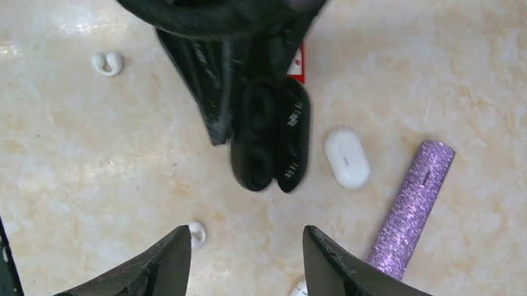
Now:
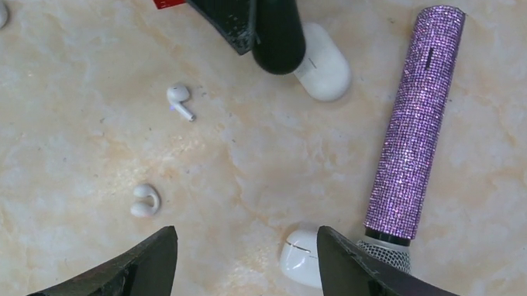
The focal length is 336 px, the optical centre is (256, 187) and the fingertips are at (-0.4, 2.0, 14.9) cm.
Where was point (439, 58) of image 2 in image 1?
[432, 179]
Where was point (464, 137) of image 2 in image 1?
[436, 234]
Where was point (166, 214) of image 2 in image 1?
[208, 247]
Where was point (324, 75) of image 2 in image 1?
[350, 169]
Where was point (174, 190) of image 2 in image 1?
[219, 230]
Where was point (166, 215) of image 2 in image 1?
[207, 248]
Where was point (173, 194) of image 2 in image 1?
[217, 233]
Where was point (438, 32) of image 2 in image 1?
[435, 160]
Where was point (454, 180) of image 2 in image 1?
[424, 263]
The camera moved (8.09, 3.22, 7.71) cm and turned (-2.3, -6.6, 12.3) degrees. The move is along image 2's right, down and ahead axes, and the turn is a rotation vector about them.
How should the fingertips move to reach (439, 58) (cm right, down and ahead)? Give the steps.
In image 1: (432, 179)
Lens distortion: small
Without the rotation = (432, 179) rotated by (2.3, 6.6, -12.3) degrees = (477, 120)
Parallax in y = 120 - 58 = 62 px
Pixels from centre = 120 - 187 = -67 px
Depth = (focal length × move down - pixels from centre × move ahead) / parallax = (336 × 3.22 - (-67) × 7.71) / 62 = (1081.92 - (-516.57)) / 62 = 1598.49 / 62 = 25.8 cm
Right of the camera ≈ 14.2 cm
Down from the camera ≈ -10.0 cm
Offset = (right, down, depth) - fingertips = (14.2, -10.0, 25.8) - (-0.4, 2.0, 14.9) = (14.6, -12.0, 10.9) cm
Between the fingers? no
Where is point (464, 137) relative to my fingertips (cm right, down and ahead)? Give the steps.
In image 1: (436, 234)
Lens distortion: small
Without the rotation = (436, 234) rotated by (2.3, 6.6, -12.3) degrees = (494, 177)
Parallax in y = 177 - 137 = 40 px
Pixels from centre = 177 - 187 = -10 px
Depth = (focal length × move down - pixels from centre × move ahead) / parallax = (336 × 3.22 - (-10) × 7.71) / 40 = (1081.92 - (-77.1)) / 40 = 1159.02 / 40 = 29.0 cm
Right of the camera ≈ 18.2 cm
Down from the camera ≈ -4.4 cm
Offset = (right, down, depth) - fingertips = (18.2, -4.4, 29.0) - (-0.4, 2.0, 14.9) = (18.6, -6.4, 14.1) cm
Between the fingers? no
